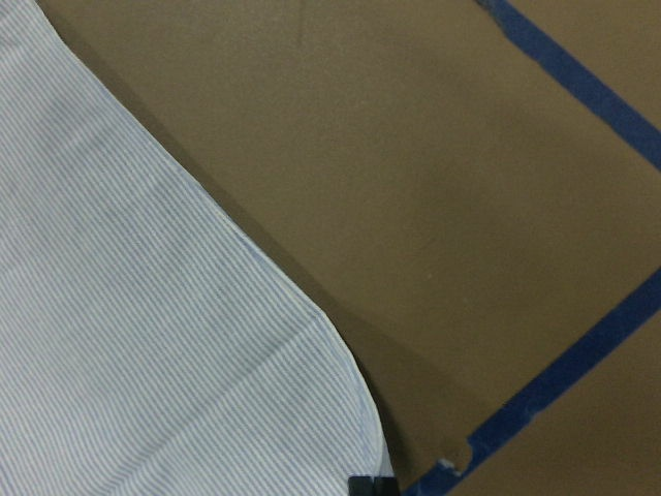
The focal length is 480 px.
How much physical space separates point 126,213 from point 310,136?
88 mm

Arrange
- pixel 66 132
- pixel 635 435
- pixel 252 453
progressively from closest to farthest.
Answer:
pixel 635 435
pixel 252 453
pixel 66 132

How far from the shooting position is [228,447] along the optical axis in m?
0.19

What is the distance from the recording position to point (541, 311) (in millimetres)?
170

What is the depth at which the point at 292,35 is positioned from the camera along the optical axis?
0.20 metres

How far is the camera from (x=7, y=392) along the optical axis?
217 millimetres

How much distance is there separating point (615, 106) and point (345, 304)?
120mm

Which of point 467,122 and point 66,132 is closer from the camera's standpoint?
point 467,122

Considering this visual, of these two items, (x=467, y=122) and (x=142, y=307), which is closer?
(x=467, y=122)

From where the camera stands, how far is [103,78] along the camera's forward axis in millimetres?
217

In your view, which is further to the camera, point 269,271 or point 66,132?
point 66,132

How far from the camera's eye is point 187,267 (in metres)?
0.20

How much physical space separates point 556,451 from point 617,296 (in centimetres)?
5.8

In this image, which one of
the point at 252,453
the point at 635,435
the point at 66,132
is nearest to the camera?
the point at 635,435

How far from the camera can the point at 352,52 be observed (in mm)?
192

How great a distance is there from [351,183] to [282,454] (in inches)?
4.28

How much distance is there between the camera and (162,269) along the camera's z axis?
20.5 centimetres

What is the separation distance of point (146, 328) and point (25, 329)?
0.06m

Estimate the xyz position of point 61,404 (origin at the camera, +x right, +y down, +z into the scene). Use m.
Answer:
(-0.120, 0.070, 0.211)

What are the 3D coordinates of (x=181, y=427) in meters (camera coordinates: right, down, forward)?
(-0.062, 0.074, 0.197)

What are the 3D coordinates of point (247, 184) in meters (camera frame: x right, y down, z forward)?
(-0.035, -0.026, 0.198)

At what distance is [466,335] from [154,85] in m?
0.17

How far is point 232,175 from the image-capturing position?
0.20m
